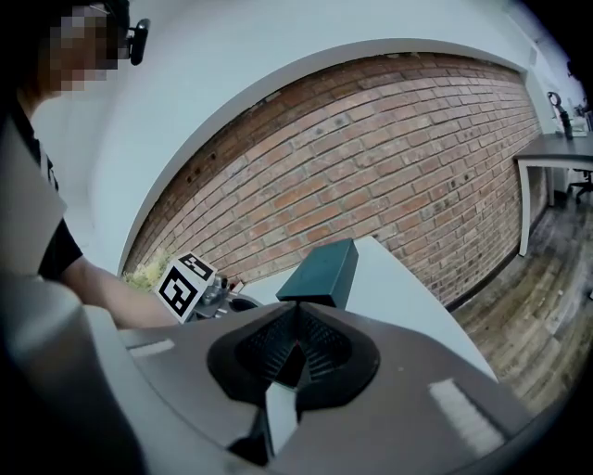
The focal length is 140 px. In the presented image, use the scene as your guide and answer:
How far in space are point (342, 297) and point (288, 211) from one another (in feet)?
1.278

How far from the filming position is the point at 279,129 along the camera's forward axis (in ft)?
1.559

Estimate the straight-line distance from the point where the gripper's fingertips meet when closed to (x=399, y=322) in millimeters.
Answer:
203

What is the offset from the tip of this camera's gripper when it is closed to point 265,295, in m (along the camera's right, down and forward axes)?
(-0.120, 0.177, 0.392)

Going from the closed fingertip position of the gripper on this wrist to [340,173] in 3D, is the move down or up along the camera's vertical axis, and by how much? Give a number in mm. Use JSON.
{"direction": "up", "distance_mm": 282}

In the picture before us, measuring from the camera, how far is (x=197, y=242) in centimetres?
68.6

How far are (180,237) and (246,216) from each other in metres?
0.517

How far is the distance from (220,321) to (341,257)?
311 millimetres

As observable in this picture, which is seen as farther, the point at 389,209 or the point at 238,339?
the point at 389,209

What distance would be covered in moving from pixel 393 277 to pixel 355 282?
0.307 ft

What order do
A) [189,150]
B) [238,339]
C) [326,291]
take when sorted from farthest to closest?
1. [189,150]
2. [326,291]
3. [238,339]

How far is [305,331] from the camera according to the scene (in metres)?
0.095

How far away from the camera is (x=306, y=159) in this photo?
49.5 cm

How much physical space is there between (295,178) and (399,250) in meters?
0.532

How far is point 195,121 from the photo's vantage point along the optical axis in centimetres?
37.4

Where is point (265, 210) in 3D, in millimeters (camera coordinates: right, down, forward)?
(-141, -104, 574)

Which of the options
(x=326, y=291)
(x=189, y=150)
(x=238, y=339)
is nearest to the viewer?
(x=238, y=339)

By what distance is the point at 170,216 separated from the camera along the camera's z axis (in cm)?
68.0

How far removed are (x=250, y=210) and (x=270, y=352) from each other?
57.6 centimetres

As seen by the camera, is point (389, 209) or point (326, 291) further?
point (389, 209)

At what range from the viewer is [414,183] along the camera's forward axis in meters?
0.447

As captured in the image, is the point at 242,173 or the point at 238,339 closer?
the point at 238,339

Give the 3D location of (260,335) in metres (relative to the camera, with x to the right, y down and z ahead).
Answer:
(-0.021, 0.056, 0.067)

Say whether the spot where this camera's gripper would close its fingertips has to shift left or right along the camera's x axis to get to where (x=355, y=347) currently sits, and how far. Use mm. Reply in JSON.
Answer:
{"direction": "right", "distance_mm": 32}

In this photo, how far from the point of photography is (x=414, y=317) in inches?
6.53

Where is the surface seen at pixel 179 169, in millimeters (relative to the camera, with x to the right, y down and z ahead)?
(-594, -325, 532)

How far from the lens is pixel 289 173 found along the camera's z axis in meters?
0.518
